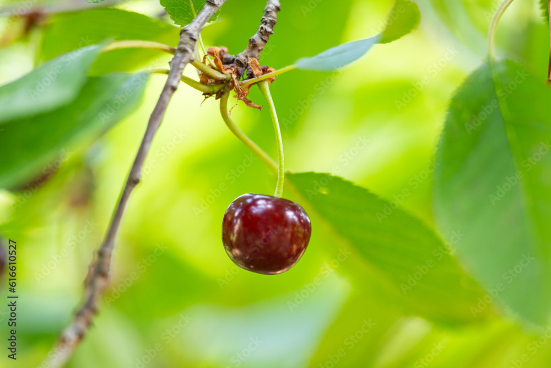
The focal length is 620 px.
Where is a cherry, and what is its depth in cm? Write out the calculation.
Location: (265, 233)
Edge pixels: (222, 226), (309, 239)
Size in the image = √((309 − 222)² + (239 − 226)²) = 88 px
Real size ≈ 1.9 cm
Depth = focal length × real size / size in the image = 620 × 1.9 / 88 = 13.4 cm
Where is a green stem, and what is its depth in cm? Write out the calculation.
Location: (165, 49)
Edge pixels: (109, 44), (230, 76)
Size in the image = √((230 − 109)² + (76 − 44)²) = 125 px
Real size ≈ 2.8 cm
Depth = focal length × real size / size in the image = 620 × 2.8 / 125 = 13.9 cm
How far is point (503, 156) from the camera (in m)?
0.143
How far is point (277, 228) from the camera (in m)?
0.134
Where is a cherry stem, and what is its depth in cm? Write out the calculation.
Location: (278, 138)
Edge pixels: (265, 80), (282, 195)
Size in the image = √((282 − 265)² + (195 − 80)²) = 116 px
Real size ≈ 2.6 cm
Depth = focal length × real size / size in the image = 620 × 2.6 / 116 = 13.9 cm
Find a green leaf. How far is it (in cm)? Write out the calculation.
Location: (393, 247)
Edge pixels: (288, 174), (484, 313)
Size in the image = √((484 − 288)² + (313 − 174)²) = 240 px
Real size ≈ 6.0 cm
Depth = focal length × real size / size in the image = 620 × 6.0 / 240 = 15.5 cm
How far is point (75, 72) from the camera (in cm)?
12.2
